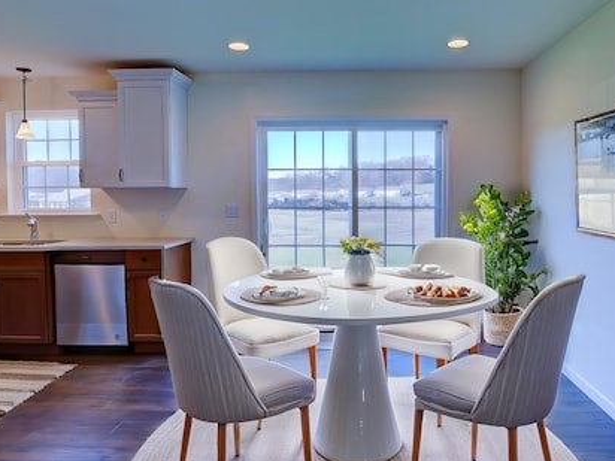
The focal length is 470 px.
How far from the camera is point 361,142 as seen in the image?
13.3 feet

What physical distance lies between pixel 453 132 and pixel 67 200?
345 cm

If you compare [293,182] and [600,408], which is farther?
[293,182]

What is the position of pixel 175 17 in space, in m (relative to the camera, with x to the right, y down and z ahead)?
(-0.76, -1.25, 2.75)

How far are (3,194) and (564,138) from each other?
4.62m

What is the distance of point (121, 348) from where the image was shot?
12.5ft

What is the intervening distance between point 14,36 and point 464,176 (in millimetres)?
3409

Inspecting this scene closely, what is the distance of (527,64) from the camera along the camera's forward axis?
11.7 feet

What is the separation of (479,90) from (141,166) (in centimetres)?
286

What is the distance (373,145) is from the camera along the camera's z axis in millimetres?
4039

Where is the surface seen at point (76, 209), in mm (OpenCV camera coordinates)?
(-2020, -196, 4353)

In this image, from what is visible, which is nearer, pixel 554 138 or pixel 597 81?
pixel 597 81

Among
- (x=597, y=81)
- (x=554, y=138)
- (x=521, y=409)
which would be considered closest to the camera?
(x=521, y=409)

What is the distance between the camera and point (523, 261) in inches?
136

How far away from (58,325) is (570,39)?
4179 mm

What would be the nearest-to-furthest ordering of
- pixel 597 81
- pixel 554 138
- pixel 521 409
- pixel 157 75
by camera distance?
1. pixel 521 409
2. pixel 597 81
3. pixel 554 138
4. pixel 157 75

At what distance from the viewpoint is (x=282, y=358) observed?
3521 millimetres

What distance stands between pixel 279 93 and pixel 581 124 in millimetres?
2377

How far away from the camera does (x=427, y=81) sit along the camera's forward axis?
12.6 feet

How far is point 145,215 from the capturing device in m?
4.23

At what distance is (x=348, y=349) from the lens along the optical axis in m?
2.16

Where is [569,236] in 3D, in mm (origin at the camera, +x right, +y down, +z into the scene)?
(1743, 38, 2957)
